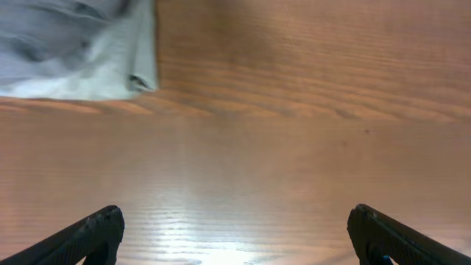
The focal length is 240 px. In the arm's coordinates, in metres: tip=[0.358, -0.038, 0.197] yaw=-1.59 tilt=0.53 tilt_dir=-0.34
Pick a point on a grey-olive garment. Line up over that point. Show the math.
Grey-olive garment: at (49, 28)
Going straight down, the gripper lands at: (206, 166)
Error right in the picture ≈ -0.132 m
Error up in the picture ≈ 0.120 m
Picture right, in the arm's axes = (cos(yaw), sin(yaw)) = (cos(-1.59), sin(-1.59)) = (-0.019, -1.000)
Picture up, in the arm's axes = (-sin(yaw), cos(yaw)) = (1.000, -0.019)
Move = error right * picture right + error up * picture up = -0.132 * (-0.019, -1.000) + 0.120 * (1.000, -0.019) = (0.123, 0.130) m
Goal = tip + move = (0.358, -0.038) + (0.123, 0.130) = (0.481, 0.092) m
Length of the move = sqrt(0.123^2 + 0.130^2) = 0.179 m
Lined up already (within 0.02 m)? 0.179 >= 0.02, so no
